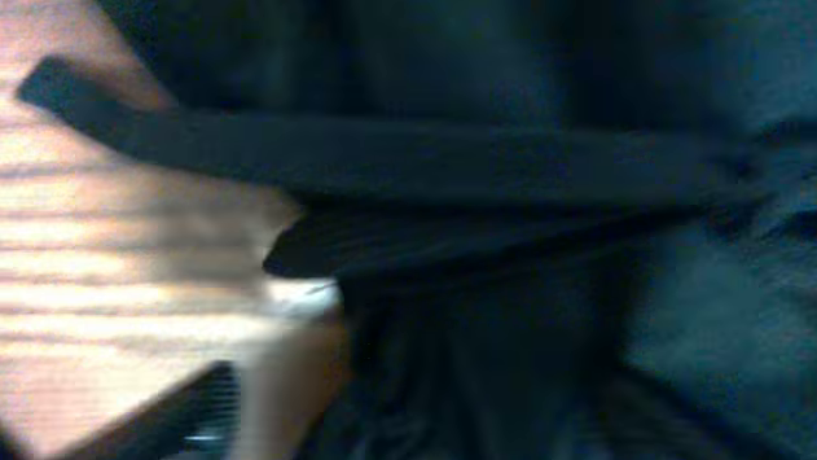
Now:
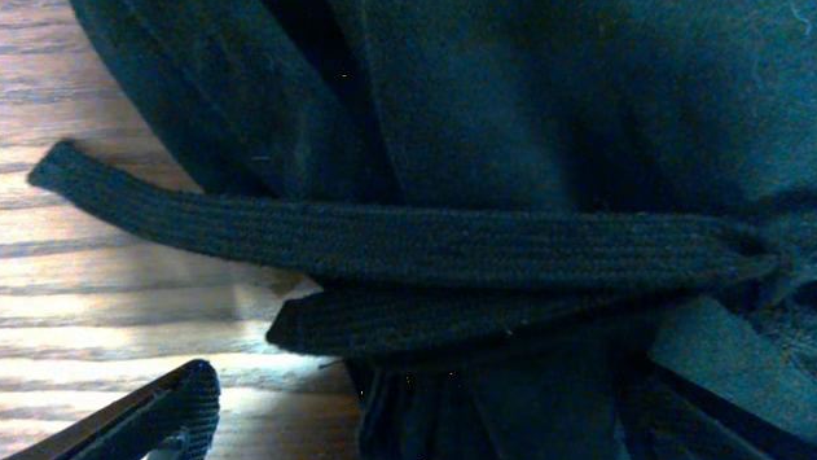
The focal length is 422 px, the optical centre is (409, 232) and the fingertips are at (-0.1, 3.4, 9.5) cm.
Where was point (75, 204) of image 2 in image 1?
[63, 121]
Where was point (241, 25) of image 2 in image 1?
out of view
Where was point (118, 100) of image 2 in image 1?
[96, 11]
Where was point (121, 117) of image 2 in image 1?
[106, 30]
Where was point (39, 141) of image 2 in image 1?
[24, 56]
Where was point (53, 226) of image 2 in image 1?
[43, 147]
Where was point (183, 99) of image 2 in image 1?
[162, 8]
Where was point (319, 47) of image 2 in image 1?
out of view
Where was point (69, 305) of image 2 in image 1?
[65, 230]
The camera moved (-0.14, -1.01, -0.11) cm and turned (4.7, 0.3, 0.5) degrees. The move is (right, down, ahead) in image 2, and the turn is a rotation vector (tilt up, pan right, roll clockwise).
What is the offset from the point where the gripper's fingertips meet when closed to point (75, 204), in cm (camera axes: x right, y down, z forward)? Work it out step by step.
Same point in image 1: (63, 121)
Lens distortion: small
With the camera's turn undone = (63, 121) rotated by (-4.7, -0.3, -0.5) degrees = (65, 160)
Disparity in y = 160 − 204 = -44 px
Pixels from centre = 160 − 232 = -72 px
Depth = (focal length × move down − pixels from centre × move ahead) ÷ disparity = (422 × (-1.01) − (-72) × (-0.11)) ÷ (-44) = (-426.22 − 7.92) ÷ (-44) = -434.14 ÷ (-44) = 9.9 cm
Right of the camera = (x − centre x) × depth ÷ focal length = (75 − 409) × 9.9 ÷ 422 = -7.8 cm
Down from the camera = (y − centre y) × depth ÷ focal length = (204 − 232) × 9.9 ÷ 422 = -0.7 cm
Offset = (right, down, depth) − fingertips = (-7.8, -0.7, 9.9) − (-0.1, 3.4, 9.5) = (-7.7, -4.1, 0.4) cm
Would closing now pinch that exact spot? no
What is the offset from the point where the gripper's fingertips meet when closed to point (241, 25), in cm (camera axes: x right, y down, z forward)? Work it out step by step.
Same point in image 1: out of view, so can't triangulate
Depth by eye ≈ 9.1 cm
Right of the camera = (x − centre x) × depth ÷ focal length = (241 − 409) × 9.1 ÷ 422 = -3.6 cm
Down from the camera = (y − centre y) × depth ÷ focal length = (25 − 232) × 9.1 ÷ 422 = -4.5 cm
Offset = (right, down, depth) − fingertips = (-3.6, -4.5, 9.1) − (-0.1, 3.4, 9.5) = (-3.5, -7.9, -0.4) cm
Would closing now pinch that exact spot? no
